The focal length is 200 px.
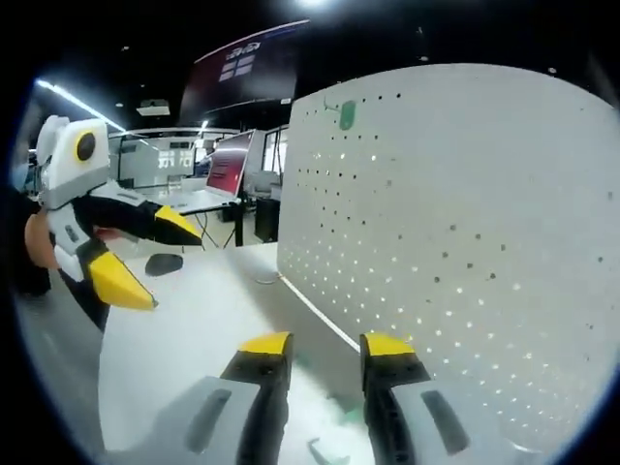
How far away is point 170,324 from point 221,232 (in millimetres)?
2922

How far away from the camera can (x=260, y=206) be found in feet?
8.915

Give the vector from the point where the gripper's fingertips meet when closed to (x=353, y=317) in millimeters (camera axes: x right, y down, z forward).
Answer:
(32, 55, 137)

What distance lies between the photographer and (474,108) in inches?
4.47

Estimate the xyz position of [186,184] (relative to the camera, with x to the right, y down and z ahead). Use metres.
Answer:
(-2.730, -1.067, 3.379)

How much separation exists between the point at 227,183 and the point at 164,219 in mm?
606

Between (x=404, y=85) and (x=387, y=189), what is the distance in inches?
4.83

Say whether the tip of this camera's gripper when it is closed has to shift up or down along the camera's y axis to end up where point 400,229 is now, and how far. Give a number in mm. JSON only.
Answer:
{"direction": "up", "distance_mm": 64}

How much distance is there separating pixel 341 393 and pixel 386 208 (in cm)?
22.0

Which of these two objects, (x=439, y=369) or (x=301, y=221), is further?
(x=301, y=221)

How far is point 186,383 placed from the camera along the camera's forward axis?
0.504 ft

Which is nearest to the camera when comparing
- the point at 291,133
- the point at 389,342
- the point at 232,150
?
the point at 389,342

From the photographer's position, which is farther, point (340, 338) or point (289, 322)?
point (289, 322)

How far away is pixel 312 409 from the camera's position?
0.538 ft

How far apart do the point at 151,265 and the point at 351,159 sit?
0.463m

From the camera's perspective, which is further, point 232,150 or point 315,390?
point 232,150

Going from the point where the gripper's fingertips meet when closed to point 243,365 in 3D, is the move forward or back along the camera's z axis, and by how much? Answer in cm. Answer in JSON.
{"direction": "back", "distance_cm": 5.5}

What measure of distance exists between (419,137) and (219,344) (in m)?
0.349

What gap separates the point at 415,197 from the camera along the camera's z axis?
18.0 centimetres

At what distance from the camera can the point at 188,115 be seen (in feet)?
1.980

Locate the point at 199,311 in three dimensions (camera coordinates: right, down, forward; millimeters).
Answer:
(-205, 124, 282)

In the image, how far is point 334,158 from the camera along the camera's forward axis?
0.265 m

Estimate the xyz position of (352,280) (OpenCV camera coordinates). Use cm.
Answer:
(4.0, 5.7, 26.3)

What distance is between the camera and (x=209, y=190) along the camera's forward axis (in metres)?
0.771

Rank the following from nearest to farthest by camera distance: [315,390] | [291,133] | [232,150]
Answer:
[315,390]
[291,133]
[232,150]

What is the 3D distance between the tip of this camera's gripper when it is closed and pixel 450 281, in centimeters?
11.1

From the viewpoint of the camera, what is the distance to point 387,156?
19.8 centimetres
